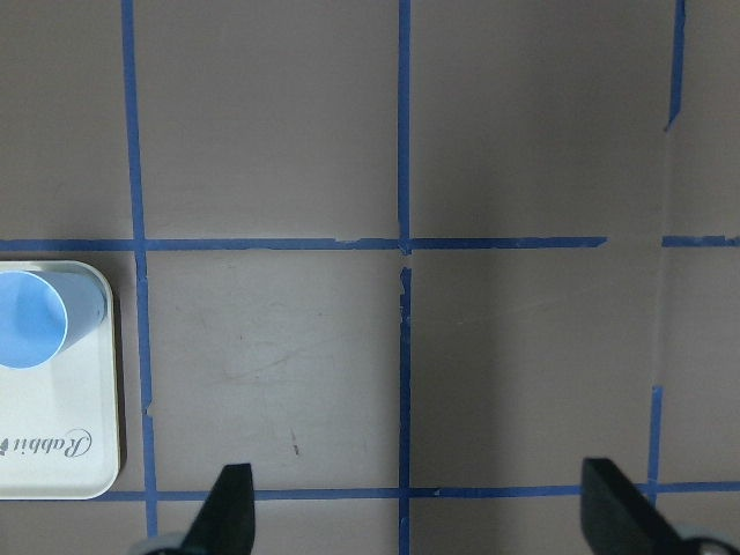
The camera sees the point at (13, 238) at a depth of 0.48 m.
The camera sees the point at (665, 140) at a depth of 0.48 m.
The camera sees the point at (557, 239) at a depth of 0.49 m.
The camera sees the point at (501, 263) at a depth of 0.49 m.
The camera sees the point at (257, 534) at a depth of 0.52 m.
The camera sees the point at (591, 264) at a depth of 0.49 m.
